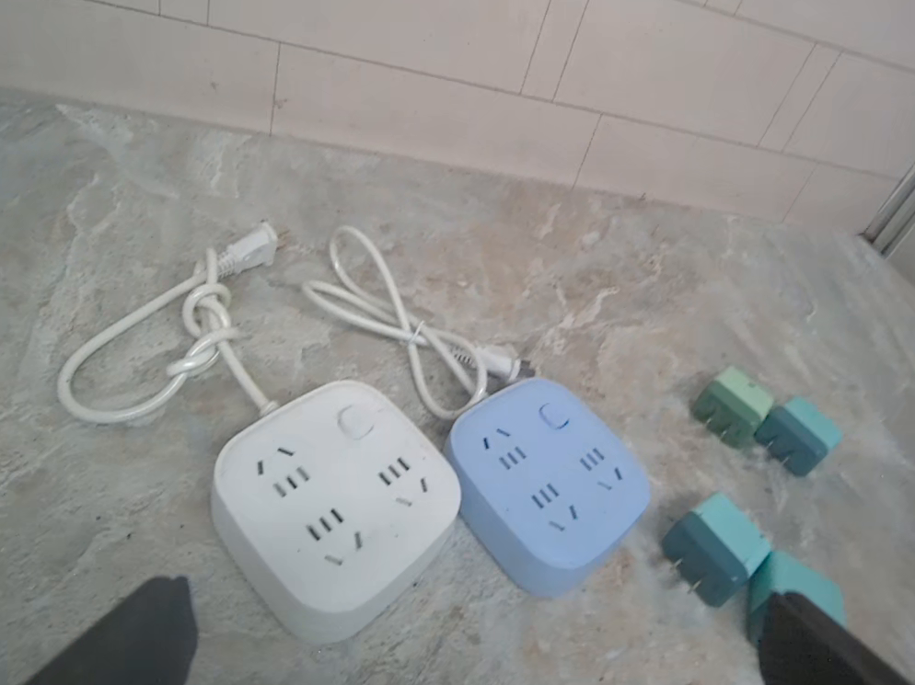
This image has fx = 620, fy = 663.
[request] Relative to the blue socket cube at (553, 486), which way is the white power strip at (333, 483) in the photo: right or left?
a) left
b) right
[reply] a
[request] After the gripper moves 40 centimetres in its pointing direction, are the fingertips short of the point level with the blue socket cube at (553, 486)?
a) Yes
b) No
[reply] b
